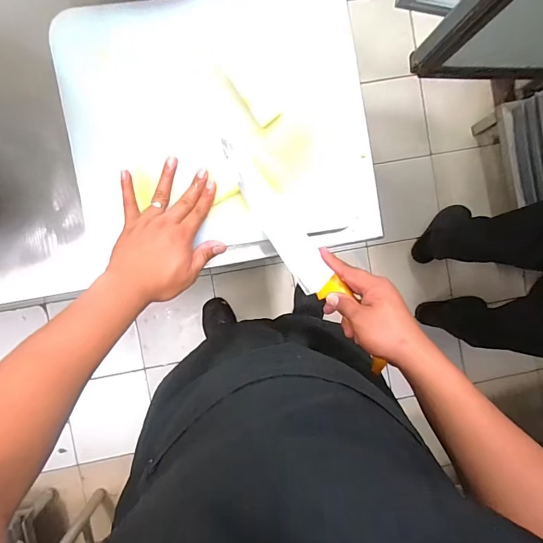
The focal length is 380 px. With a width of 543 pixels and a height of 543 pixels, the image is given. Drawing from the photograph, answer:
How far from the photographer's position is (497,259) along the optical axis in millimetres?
1199

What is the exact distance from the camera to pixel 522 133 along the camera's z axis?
1.20 m

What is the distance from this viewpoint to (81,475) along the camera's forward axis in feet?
4.43

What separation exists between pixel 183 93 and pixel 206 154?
90 millimetres

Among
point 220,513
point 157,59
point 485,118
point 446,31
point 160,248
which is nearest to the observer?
point 220,513

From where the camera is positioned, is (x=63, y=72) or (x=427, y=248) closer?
(x=63, y=72)

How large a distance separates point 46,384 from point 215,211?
29.3cm

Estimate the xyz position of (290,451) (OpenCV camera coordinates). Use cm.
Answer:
(1.2, 11.5, 23.7)

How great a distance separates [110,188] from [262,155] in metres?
0.22

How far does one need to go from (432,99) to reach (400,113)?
117 mm

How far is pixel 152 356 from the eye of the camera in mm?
1398

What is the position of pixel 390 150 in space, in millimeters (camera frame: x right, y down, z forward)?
(451, -456, 1441)

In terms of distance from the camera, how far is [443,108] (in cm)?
139.2

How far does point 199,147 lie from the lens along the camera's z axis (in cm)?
52.9

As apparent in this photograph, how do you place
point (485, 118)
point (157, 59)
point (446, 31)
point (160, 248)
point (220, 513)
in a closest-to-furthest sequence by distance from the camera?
point (220, 513) → point (160, 248) → point (157, 59) → point (446, 31) → point (485, 118)

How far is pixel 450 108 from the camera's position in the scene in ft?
4.57

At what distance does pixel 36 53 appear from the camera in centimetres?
55.3

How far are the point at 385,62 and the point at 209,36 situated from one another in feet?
3.97

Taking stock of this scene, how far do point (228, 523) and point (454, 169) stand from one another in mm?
1526

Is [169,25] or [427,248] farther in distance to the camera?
[427,248]

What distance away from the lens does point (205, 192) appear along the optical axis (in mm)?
518

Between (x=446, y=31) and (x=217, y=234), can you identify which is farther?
(x=446, y=31)

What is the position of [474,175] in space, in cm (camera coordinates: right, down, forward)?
(76.9, -36.0, 143.9)
